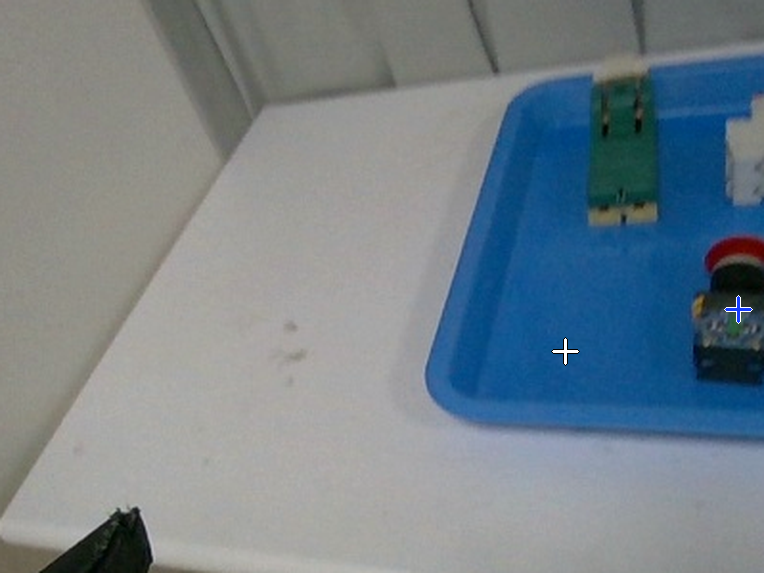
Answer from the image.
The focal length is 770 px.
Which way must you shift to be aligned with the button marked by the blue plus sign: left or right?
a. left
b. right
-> b
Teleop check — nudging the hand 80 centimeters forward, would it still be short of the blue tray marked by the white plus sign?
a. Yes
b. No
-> b
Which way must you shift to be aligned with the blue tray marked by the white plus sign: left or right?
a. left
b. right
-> b
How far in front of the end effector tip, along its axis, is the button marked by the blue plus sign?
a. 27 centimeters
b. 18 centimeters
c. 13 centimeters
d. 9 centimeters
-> a
